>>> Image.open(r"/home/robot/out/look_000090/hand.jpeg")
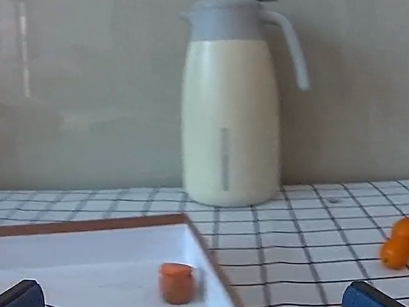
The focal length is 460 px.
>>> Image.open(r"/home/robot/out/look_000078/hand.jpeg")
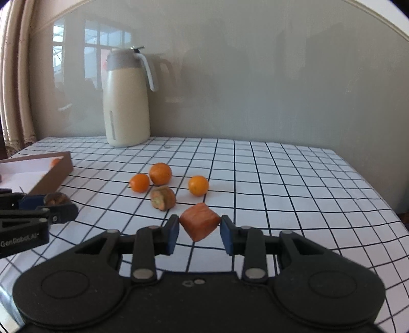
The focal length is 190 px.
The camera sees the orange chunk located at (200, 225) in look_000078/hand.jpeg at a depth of 5 inches.
